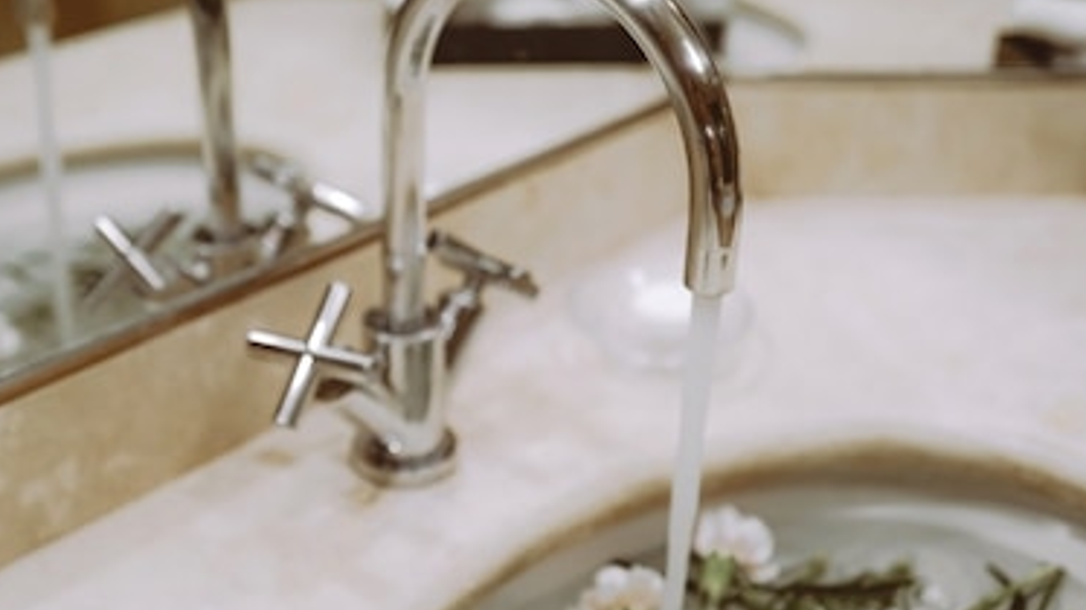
The faucet base at (402, 463) — real length? Measure in metres. Roughly is fine. Number only.
0.05

Estimate the distance between the camera and the faucet base at (402, 463). Measure in metres. Roughly is fine. Number only.
0.98

